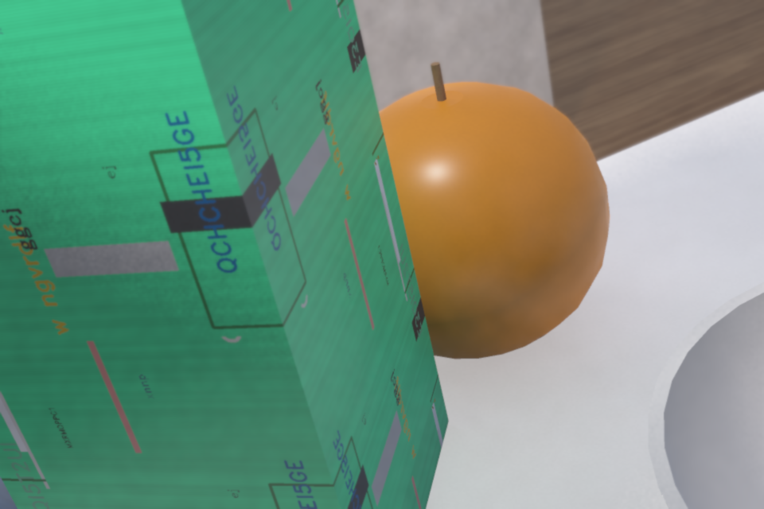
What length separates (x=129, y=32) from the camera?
14.1cm

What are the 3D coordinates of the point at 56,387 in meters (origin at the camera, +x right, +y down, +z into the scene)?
(-0.061, 0.025, 0.185)

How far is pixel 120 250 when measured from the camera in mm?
164

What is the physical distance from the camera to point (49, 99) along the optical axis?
151mm

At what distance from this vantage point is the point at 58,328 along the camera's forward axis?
177 mm

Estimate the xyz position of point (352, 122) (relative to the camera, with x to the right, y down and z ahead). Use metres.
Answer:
(-0.006, -0.027, 0.204)

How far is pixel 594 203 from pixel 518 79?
5.183ft

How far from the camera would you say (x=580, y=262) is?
257 millimetres

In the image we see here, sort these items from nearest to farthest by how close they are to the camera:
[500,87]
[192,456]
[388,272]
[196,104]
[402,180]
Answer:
[196,104] → [192,456] → [388,272] → [402,180] → [500,87]

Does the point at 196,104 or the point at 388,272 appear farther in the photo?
the point at 388,272

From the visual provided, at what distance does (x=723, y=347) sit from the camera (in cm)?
21.9

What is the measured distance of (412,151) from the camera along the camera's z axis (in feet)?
0.83

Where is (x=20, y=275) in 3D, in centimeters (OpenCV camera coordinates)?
(-6.3, 0.4, 17.2)

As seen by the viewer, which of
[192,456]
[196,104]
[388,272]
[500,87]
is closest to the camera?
[196,104]

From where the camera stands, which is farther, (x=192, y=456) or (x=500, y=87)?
(x=500, y=87)

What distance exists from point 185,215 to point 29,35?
0.04 m

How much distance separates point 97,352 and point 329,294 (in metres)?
0.04

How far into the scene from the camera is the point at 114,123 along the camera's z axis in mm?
150

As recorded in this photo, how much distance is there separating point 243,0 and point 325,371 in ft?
0.22

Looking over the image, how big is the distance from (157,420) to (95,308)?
0.084ft

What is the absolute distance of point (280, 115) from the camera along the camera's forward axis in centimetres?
16.8

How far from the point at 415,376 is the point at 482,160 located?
2.20 inches

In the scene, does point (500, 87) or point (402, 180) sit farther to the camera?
point (500, 87)
